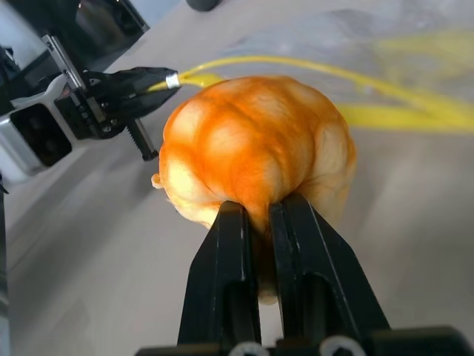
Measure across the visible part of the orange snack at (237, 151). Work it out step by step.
Physical span ≈ 7.0 cm
Edges: (161, 147), (356, 158)
Span in pixels = √((356 - 161)² + (158 - 147)²) = 195 px
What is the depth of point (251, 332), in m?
0.063
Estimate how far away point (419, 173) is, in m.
0.156
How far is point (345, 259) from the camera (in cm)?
6.3
